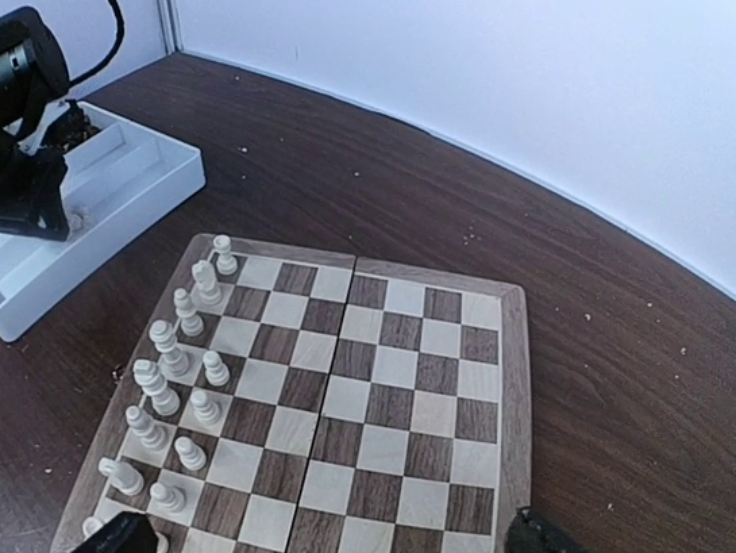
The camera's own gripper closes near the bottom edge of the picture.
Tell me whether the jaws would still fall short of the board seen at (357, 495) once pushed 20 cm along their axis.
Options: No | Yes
No

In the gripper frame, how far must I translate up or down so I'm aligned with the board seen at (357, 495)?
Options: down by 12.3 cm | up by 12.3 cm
down by 12.3 cm

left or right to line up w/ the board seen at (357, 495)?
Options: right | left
right

